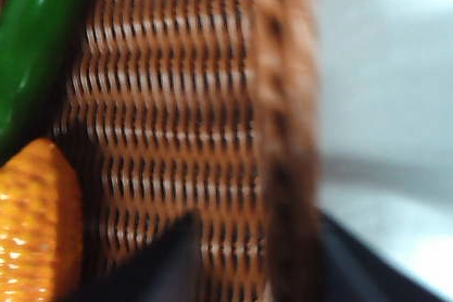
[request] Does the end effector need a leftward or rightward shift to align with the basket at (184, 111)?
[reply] left
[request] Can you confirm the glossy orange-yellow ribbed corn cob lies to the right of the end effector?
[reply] No.
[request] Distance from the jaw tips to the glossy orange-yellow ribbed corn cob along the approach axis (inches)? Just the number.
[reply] 1.9
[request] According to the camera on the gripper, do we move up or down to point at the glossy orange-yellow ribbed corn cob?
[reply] down
